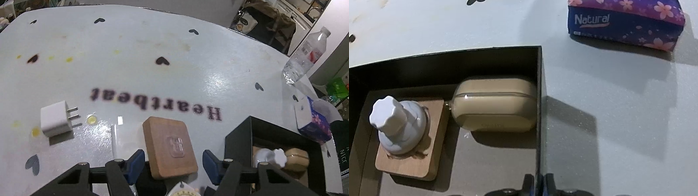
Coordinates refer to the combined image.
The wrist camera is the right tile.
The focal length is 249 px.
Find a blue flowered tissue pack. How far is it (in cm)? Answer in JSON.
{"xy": [625, 17], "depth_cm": 20.5}
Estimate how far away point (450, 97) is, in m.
0.210
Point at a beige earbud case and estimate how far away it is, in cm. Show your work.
Location: (495, 107)
Edges: (493, 78), (493, 132)
Apparent size = 132 - 78 = 54 px
True size ≈ 4.1 cm
Distance from the camera = focal length · true size / apparent size = 249 · 4.1 / 54 = 18.9 cm
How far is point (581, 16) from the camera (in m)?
0.215
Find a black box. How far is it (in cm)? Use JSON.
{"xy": [435, 57], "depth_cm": 16.9}
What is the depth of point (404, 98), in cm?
19.9
